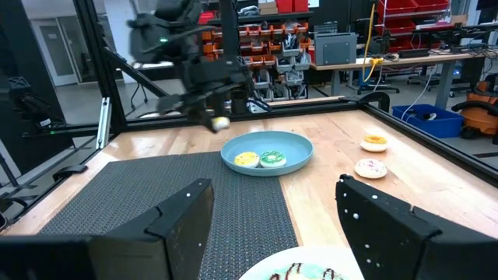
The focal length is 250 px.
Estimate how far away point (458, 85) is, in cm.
347.4
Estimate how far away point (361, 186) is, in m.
0.092
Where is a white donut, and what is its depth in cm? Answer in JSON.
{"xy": [370, 168], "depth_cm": 41.0}
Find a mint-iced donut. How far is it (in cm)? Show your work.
Pixel: (272, 159)
Opposite edges: (260, 159), (285, 159)
Size in pixels = 285 - 260 = 25 px
Actual size ≈ 4.7 cm
Distance from the camera = focal length * actual size / size in pixels = 250 * 4.7 / 25 = 47.0 cm
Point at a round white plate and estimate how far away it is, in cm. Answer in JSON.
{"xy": [331, 257], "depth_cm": 24.9}
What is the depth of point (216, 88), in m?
0.451
